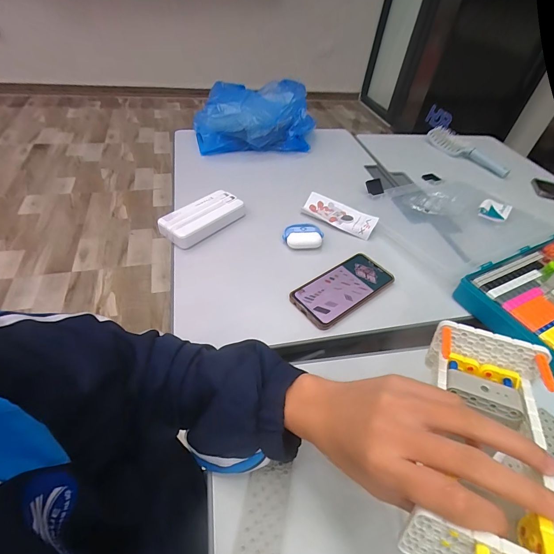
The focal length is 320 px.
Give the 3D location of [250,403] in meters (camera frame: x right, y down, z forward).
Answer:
(-0.022, 0.105, 0.264)

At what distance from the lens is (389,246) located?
56.0cm

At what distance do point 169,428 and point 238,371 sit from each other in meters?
0.12

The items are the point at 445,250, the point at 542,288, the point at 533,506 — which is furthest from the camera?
the point at 445,250

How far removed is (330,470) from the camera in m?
0.32

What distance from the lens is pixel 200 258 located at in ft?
1.72

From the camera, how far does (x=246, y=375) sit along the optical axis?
27.6 centimetres

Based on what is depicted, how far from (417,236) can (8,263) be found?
4.815ft

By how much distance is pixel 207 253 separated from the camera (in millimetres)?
526

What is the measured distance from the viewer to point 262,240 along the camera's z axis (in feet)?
1.77

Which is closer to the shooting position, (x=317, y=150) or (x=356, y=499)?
(x=356, y=499)

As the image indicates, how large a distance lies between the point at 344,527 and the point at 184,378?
0.20 meters

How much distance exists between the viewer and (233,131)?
0.71 m

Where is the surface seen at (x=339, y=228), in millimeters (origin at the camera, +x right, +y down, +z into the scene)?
(114, -88, 577)

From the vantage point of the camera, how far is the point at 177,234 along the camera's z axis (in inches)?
19.64

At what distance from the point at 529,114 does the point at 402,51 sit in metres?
1.13

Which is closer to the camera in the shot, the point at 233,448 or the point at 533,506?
the point at 533,506

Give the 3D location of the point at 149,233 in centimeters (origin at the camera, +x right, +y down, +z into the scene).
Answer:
(-58.6, -20.2, 147.0)

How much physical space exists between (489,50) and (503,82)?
17.7 cm

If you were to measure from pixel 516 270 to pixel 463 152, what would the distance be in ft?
1.67

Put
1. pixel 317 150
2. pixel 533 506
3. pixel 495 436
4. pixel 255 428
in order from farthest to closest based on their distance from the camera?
1. pixel 317 150
2. pixel 255 428
3. pixel 495 436
4. pixel 533 506

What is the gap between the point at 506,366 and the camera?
0.798ft
